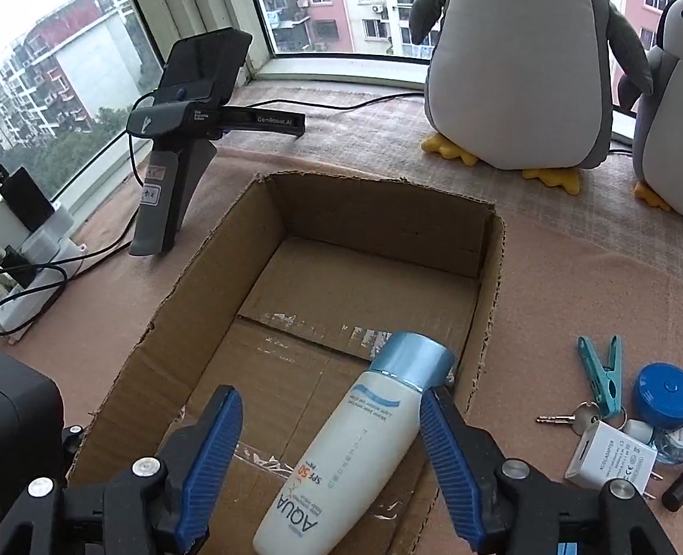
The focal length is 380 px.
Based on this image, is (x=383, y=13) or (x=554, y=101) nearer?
(x=554, y=101)

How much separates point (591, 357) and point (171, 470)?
22.5cm

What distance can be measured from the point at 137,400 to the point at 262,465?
82mm

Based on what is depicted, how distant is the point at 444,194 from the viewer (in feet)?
0.695

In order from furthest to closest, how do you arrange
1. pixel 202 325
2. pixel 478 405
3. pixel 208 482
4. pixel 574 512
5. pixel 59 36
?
pixel 59 36 > pixel 202 325 > pixel 478 405 > pixel 208 482 > pixel 574 512

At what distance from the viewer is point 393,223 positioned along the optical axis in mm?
245

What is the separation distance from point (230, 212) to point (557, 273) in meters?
0.229

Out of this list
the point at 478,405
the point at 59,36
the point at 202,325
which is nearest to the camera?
the point at 478,405

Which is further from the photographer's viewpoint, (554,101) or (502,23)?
(554,101)

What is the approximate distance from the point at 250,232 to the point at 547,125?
0.810 ft

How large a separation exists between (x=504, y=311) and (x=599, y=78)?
20.5 cm

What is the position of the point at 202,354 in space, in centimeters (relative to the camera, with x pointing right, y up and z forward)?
(-9.1, -5.0, 23.5)

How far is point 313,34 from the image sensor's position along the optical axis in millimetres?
453

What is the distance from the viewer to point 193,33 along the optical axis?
42.3 centimetres

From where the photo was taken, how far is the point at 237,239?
0.811 feet

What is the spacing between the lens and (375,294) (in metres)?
0.251

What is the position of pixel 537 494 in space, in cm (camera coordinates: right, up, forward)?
(4.3, -4.6, 6.4)

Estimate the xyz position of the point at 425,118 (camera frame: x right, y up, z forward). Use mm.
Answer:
(92, 173, 381)

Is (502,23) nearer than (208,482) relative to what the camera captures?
No

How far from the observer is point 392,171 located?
0.333 metres

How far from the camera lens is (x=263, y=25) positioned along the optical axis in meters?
0.464

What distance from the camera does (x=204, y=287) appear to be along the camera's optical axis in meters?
0.228

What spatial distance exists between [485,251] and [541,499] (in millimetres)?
182
